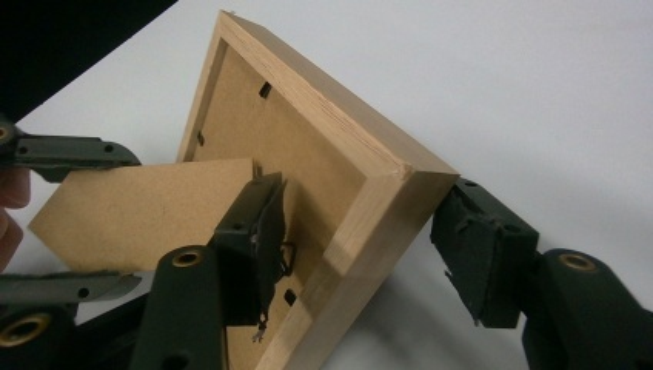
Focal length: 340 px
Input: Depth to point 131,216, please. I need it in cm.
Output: 11.8 cm
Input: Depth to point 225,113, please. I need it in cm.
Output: 14.1 cm
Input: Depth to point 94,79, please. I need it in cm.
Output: 37.8 cm
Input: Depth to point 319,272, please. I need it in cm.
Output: 8.2 cm
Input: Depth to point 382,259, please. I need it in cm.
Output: 9.8 cm
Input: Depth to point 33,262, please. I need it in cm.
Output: 24.6 cm
